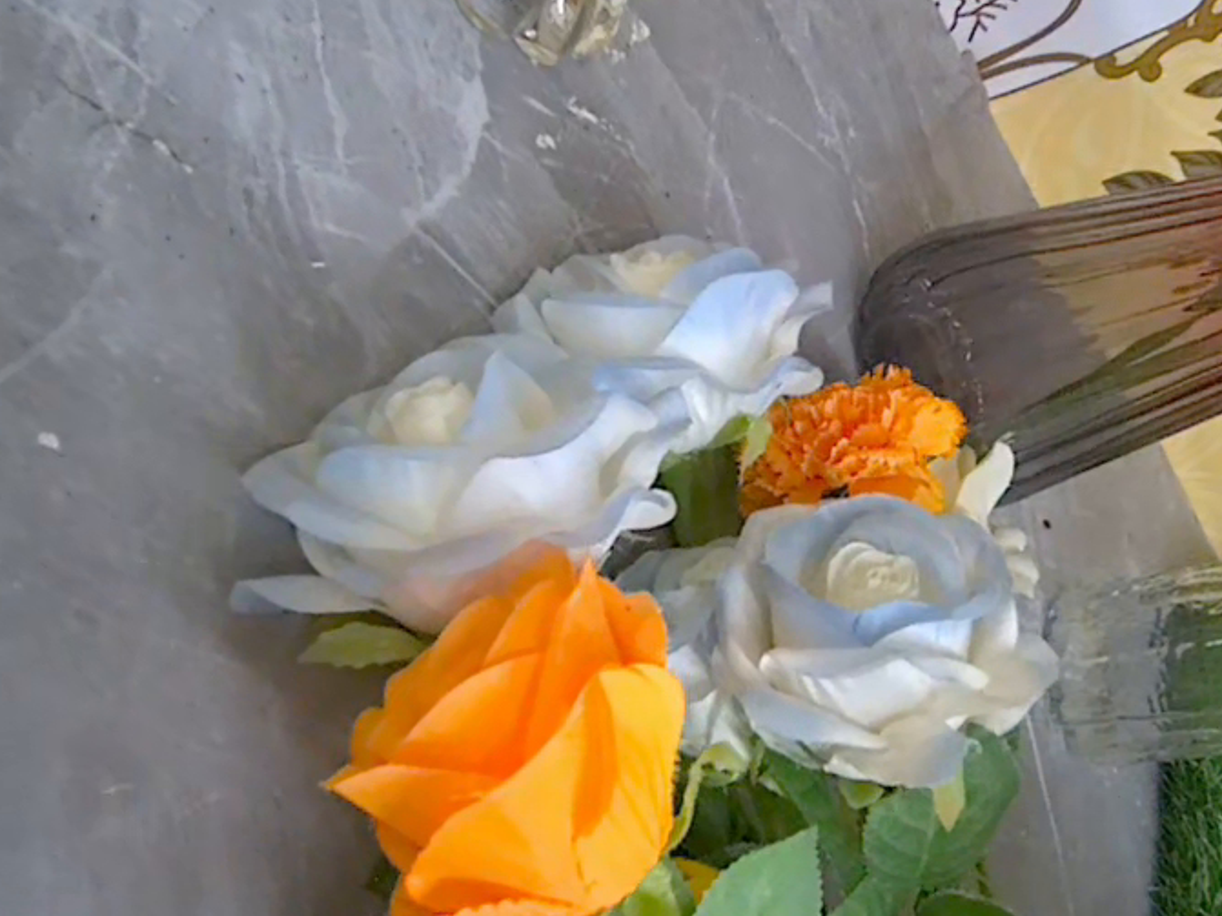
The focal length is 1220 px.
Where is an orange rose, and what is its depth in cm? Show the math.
Position in the image: (510, 756)
Edges: (377, 830), (678, 687)
Apparent size = sqrt((678 - 377)^2 + (830 - 687)^2) = 333 px
Actual size: about 5.6 cm
Distance = focal length * actual size / apparent size = 1220 * 5.6 / 333 = 20.5 cm
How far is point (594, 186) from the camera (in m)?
0.362
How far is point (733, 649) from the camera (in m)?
0.270
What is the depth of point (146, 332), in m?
0.243
